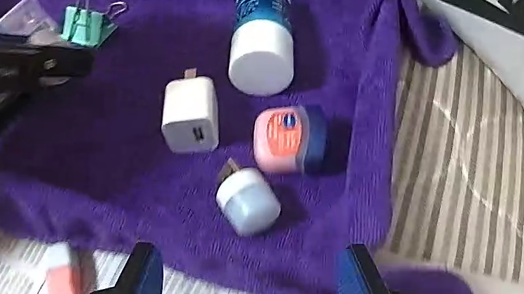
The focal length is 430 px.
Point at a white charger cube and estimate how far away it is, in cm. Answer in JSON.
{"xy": [189, 126], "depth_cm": 21.6}
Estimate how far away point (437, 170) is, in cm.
21.5
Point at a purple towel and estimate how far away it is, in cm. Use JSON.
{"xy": [83, 168], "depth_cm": 23.2}
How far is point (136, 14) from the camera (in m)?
0.313
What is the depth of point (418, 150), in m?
0.224
